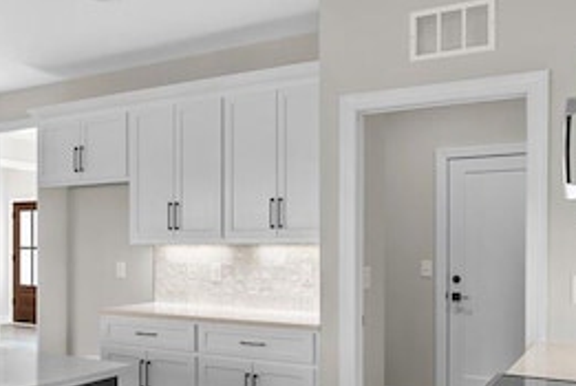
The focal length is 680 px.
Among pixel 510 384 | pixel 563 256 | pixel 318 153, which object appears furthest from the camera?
pixel 318 153

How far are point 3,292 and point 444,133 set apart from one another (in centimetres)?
714

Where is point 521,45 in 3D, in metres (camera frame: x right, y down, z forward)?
(1.01, -0.64, 3.23)

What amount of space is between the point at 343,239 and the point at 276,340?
2.22 feet

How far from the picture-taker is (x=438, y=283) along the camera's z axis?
5499mm

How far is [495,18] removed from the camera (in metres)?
3.29

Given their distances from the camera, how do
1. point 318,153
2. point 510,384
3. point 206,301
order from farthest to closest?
point 206,301 > point 318,153 > point 510,384

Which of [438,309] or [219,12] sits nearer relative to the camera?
[219,12]

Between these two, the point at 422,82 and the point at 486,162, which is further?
the point at 486,162

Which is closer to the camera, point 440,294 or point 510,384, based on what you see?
point 510,384

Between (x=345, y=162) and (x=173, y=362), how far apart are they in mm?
1593

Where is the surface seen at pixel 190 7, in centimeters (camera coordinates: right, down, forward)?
(-57, -104, 393)

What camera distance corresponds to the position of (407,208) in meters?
5.64

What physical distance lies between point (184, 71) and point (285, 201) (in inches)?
56.1

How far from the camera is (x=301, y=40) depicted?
14.2 feet

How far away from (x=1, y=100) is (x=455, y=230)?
156 inches

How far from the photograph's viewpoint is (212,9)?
3966 mm

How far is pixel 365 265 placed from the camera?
147 inches

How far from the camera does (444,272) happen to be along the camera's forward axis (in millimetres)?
5482

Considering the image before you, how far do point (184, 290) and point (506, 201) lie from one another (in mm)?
2484

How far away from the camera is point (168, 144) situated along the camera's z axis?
14.1ft

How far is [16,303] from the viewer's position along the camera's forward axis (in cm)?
978

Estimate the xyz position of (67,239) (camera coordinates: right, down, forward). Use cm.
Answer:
(-174, 36, 515)
